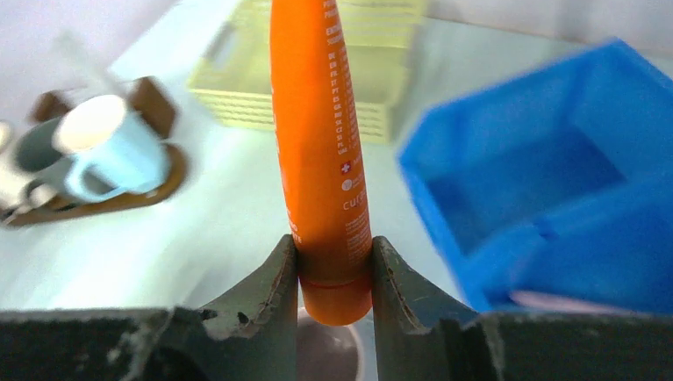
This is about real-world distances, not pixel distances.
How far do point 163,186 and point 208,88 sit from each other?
15.4cm

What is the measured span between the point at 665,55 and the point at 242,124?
0.573m

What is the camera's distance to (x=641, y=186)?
283 millimetres

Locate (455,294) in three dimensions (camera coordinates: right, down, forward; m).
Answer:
(0.121, 0.106, 0.379)

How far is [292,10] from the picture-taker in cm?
8.6

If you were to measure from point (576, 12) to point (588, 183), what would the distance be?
261mm

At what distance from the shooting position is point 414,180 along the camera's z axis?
39.2 centimetres

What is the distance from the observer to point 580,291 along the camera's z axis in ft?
1.153

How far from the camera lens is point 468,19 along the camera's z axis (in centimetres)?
60.2

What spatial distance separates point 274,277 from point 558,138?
1.476 feet

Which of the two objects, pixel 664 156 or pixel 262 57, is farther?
pixel 262 57

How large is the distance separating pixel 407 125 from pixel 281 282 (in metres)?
0.439

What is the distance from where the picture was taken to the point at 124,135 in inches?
16.74

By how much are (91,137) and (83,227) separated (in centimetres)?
16.1

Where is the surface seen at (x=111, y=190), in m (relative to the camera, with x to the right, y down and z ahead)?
(-0.275, 0.000, 0.460)

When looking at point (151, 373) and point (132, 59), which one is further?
point (132, 59)

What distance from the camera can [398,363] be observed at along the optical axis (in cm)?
7.2

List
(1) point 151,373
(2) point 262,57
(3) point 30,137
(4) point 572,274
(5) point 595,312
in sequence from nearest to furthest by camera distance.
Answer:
(1) point 151,373 < (5) point 595,312 < (4) point 572,274 < (3) point 30,137 < (2) point 262,57

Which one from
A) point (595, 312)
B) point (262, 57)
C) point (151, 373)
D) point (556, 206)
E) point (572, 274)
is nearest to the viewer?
point (151, 373)

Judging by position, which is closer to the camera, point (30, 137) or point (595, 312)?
point (595, 312)

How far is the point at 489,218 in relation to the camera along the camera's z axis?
41.0 centimetres

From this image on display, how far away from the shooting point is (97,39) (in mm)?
743

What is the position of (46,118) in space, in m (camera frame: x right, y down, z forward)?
(-0.439, -0.109, 0.570)
